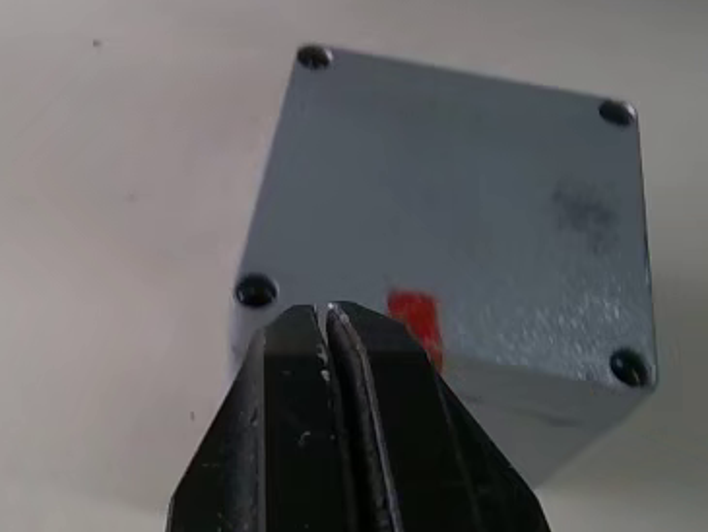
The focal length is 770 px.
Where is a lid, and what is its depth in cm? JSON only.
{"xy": [452, 222], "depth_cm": 13.7}
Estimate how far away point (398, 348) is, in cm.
7.7
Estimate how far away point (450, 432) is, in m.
0.068
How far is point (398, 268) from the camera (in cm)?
13.1
